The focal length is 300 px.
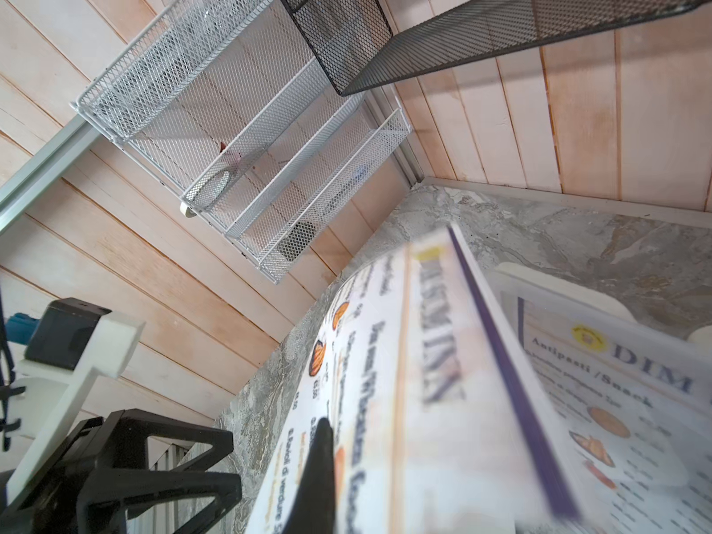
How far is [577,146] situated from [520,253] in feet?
0.466

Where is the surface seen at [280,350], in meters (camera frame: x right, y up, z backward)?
(-0.147, -0.150, -0.564)

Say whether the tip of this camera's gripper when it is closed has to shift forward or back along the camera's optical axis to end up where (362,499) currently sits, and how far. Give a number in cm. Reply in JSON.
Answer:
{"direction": "back", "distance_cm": 3.3}

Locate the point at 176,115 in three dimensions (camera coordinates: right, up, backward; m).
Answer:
(-0.254, 0.199, -0.402)

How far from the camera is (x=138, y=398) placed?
51.0 centimetres

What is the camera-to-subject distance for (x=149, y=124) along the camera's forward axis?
0.359 meters

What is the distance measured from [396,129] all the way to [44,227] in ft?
1.762

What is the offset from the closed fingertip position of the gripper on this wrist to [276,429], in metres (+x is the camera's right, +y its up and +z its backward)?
(-0.121, -0.190, -0.370)

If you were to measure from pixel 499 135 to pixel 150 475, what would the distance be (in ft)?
1.775

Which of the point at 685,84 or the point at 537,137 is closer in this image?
the point at 685,84

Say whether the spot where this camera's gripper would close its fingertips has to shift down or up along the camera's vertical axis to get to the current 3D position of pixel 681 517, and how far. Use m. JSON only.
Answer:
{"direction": "down", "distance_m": 0.061}

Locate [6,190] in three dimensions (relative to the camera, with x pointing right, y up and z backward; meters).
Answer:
(-0.435, 0.089, -0.338)

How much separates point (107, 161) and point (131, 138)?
10.9 cm

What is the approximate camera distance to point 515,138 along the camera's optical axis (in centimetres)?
45.5

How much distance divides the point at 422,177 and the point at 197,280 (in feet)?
1.651

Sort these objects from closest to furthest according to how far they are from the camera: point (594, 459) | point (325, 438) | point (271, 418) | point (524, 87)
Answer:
1. point (325, 438)
2. point (594, 459)
3. point (524, 87)
4. point (271, 418)

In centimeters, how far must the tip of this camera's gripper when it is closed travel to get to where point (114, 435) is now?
16.3

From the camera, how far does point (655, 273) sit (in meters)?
0.317

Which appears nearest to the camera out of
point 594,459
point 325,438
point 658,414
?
point 325,438

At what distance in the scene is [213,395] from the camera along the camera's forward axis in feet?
1.924

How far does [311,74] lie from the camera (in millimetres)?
402

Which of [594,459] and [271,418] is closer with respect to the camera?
[594,459]

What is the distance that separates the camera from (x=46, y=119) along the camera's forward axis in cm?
35.5

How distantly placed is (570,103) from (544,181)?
0.120 meters

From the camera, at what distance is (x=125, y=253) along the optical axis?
440 mm

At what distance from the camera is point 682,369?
0.116 meters
